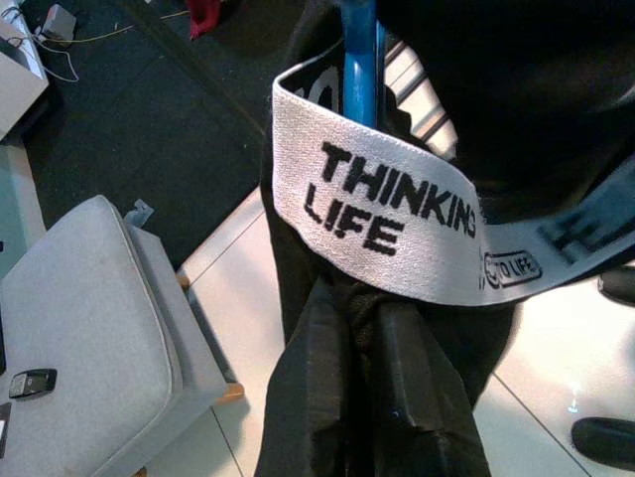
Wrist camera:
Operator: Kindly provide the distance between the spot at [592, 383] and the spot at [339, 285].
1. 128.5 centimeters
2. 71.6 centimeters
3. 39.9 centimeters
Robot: 2.
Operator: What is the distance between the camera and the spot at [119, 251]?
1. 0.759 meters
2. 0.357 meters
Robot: 1.
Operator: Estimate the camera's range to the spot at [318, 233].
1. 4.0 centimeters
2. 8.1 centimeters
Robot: 2.
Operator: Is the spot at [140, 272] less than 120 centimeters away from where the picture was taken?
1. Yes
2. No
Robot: 1.
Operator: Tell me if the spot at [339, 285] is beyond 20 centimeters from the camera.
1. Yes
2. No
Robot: 2.
